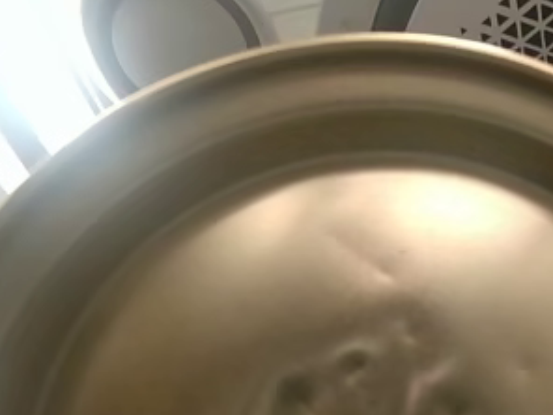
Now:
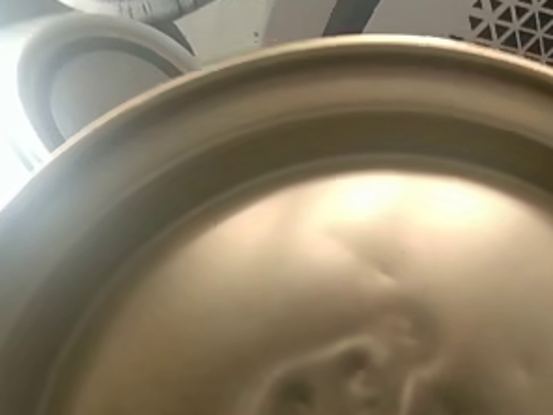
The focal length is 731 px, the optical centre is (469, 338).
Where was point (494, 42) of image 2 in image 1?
out of view
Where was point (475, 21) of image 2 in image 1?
out of view
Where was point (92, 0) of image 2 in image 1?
out of view
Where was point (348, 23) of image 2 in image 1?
out of view
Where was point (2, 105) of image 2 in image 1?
[66, 32]
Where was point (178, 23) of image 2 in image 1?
out of view
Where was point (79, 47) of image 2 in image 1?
out of view
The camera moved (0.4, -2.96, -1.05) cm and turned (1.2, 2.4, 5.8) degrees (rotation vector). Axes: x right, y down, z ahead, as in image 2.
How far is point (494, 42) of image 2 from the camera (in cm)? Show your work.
Same point in image 1: out of view, so can't triangulate
Depth ≈ 102.4 cm
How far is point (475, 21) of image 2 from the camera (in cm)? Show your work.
Same point in image 1: out of view, so can't triangulate
Depth ≈ 100.1 cm
